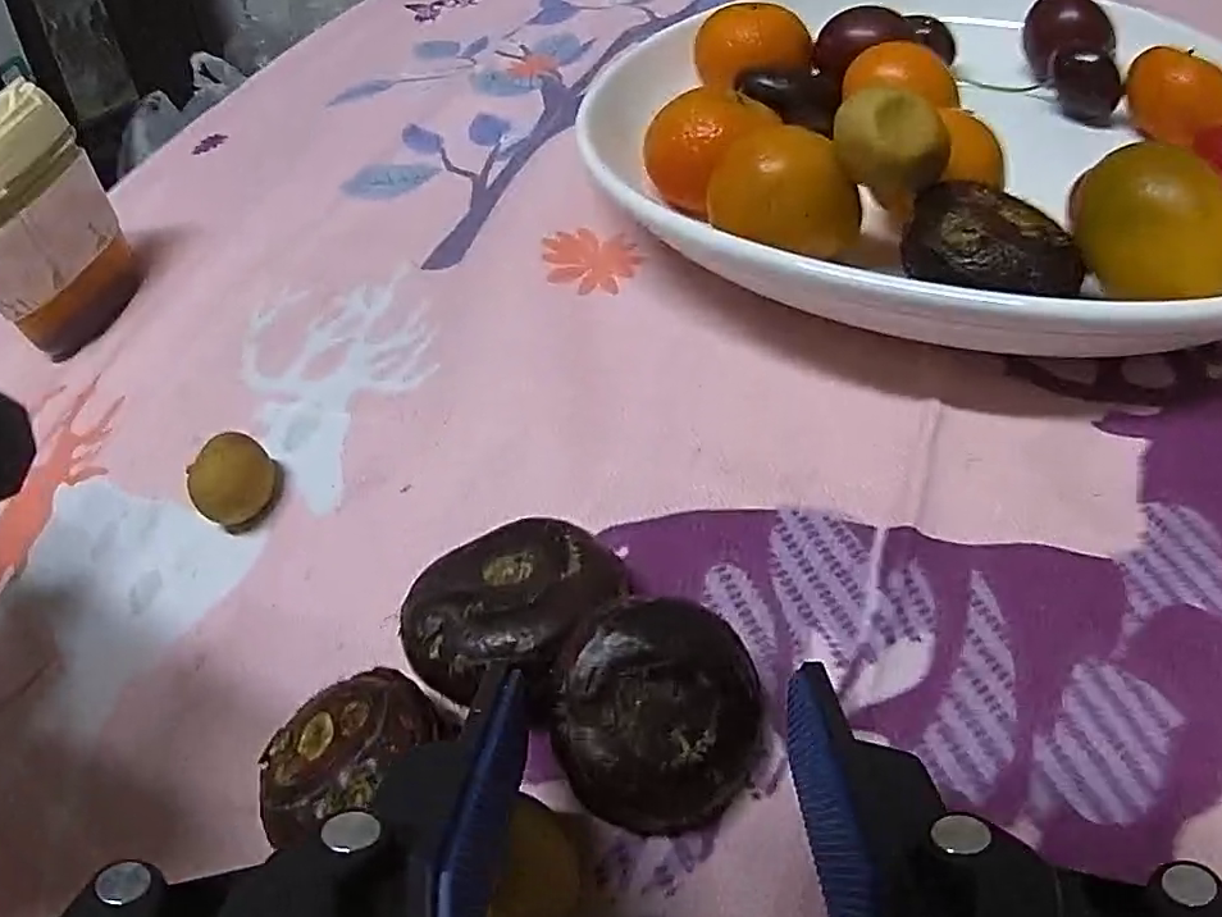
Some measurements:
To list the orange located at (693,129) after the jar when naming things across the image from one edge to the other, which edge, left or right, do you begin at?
Left
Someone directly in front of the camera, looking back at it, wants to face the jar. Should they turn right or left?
Right
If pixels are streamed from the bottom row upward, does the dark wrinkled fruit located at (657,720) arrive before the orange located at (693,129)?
Yes
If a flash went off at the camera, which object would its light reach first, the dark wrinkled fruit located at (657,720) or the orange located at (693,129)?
The dark wrinkled fruit
